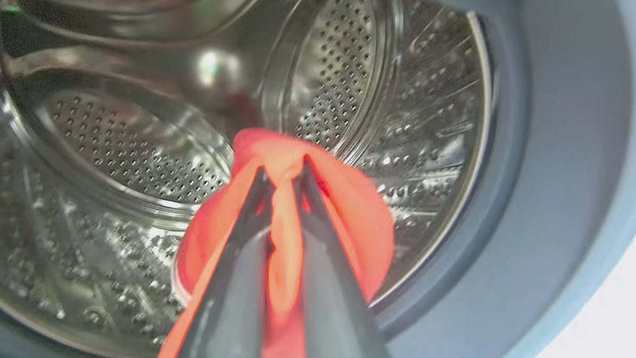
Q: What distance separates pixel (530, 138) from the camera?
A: Approx. 201 millimeters
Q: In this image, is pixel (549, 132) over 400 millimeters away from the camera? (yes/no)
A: No
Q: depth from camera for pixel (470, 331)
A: Approx. 231 millimeters
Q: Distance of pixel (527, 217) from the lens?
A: Approx. 211 millimeters
